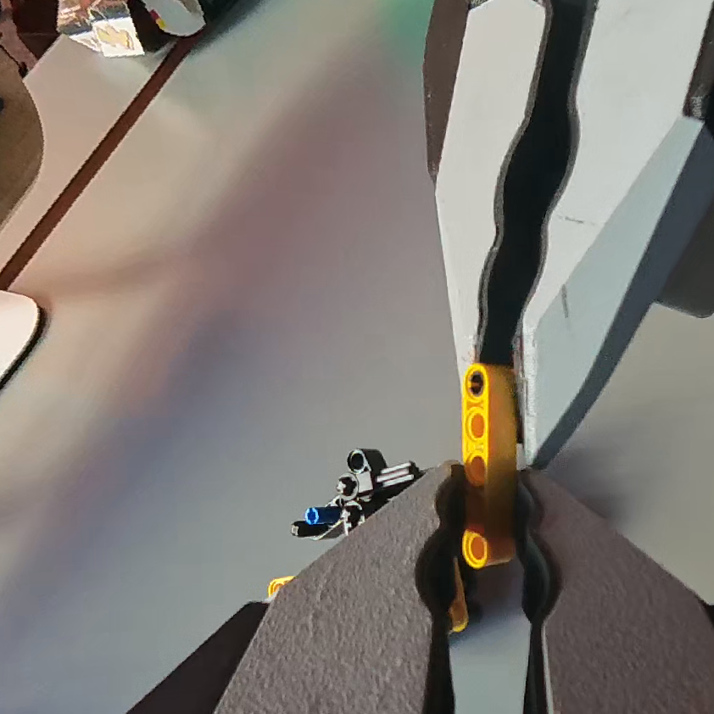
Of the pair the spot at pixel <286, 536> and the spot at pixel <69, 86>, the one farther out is the spot at pixel <69, 86>.
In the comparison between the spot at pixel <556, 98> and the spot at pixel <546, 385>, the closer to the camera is the spot at pixel <546, 385>.
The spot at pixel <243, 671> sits 81 millimetres from the camera.
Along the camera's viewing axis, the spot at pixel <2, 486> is 341 millimetres out.
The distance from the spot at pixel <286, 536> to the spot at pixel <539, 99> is 161 millimetres.
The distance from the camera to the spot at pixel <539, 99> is 150 millimetres.
